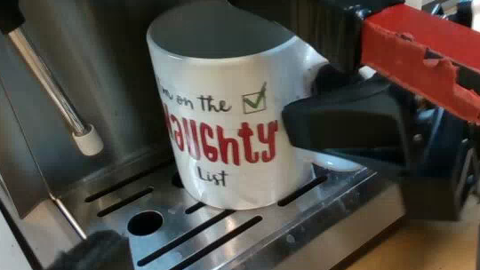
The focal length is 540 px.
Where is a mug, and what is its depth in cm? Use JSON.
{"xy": [229, 67], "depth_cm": 25.2}
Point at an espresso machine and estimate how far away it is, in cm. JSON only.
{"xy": [87, 165], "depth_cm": 32.8}
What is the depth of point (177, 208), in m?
0.308
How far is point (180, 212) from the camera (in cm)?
30.5
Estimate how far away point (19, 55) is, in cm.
26.8
